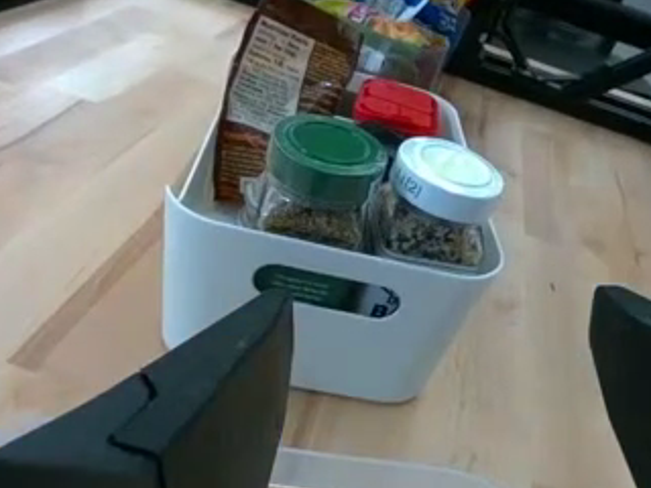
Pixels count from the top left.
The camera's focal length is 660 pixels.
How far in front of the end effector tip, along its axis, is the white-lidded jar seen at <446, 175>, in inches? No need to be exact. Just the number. 6
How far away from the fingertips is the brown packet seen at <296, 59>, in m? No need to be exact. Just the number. 0.29
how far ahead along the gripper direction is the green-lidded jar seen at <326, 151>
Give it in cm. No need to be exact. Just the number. 13
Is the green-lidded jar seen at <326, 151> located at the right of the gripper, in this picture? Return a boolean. false
